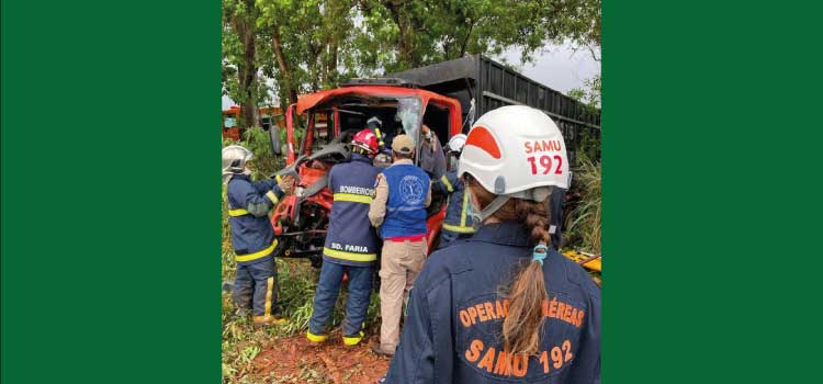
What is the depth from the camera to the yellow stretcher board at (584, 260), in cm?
467.6
